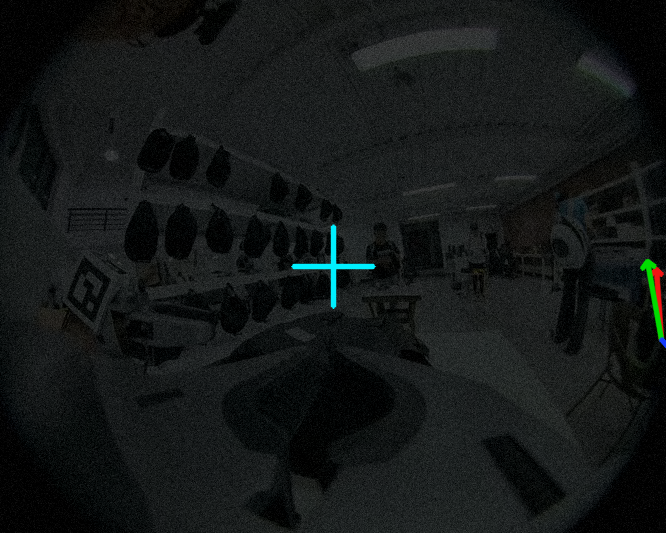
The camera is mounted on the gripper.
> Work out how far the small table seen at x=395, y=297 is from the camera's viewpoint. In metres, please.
1.52 metres.
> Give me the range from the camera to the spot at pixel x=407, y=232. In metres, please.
5.28 metres.
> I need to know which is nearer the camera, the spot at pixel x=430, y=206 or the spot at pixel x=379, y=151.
The spot at pixel x=379, y=151.
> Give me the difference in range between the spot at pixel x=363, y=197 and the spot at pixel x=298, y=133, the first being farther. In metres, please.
2.49 metres.
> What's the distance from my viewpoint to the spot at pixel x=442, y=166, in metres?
2.60 metres.
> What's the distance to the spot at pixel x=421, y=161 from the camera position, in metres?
2.54 metres.
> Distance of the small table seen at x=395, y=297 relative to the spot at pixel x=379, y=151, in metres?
2.31 metres.
